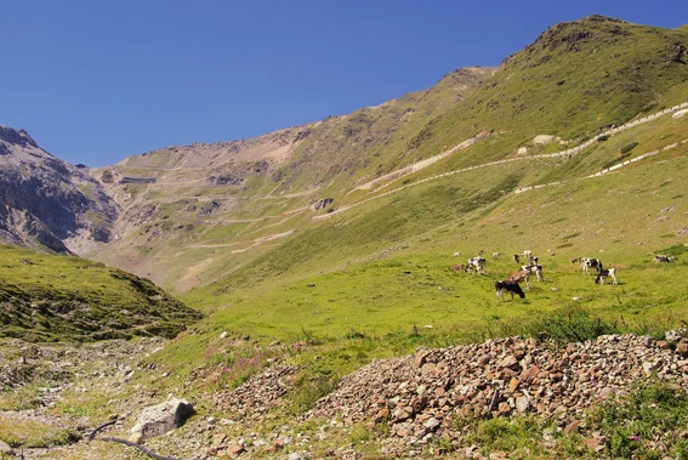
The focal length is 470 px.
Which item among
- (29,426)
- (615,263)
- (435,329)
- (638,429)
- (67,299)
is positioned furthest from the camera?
(67,299)

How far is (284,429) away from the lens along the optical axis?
61.0 ft

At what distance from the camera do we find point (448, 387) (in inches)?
663

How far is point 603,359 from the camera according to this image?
48.7ft

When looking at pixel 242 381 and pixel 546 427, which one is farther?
pixel 242 381

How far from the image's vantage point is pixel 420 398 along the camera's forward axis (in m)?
16.8

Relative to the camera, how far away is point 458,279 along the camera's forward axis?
49.0 metres

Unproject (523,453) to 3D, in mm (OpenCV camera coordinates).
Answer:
(5017, 6245, 13203)

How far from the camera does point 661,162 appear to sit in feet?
246

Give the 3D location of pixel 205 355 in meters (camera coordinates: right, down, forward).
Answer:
(-9.22, 8.34, 31.33)

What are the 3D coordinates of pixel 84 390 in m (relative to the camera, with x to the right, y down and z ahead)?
(-19.19, 11.85, 34.68)

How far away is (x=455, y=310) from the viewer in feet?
118

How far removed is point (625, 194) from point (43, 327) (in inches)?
3119

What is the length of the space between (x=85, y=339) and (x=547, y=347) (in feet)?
186

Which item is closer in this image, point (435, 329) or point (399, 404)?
point (399, 404)

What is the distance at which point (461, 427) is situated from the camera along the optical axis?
15023 mm

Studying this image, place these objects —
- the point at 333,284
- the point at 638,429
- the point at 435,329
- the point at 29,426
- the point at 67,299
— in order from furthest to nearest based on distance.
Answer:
the point at 67,299
the point at 333,284
the point at 435,329
the point at 29,426
the point at 638,429

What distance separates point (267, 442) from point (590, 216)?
202 ft

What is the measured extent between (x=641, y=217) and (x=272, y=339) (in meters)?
48.9

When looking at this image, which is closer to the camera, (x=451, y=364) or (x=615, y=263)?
(x=451, y=364)

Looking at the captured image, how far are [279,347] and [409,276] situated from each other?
26169 mm

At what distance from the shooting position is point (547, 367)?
15452 millimetres

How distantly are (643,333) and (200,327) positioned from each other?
35884 millimetres
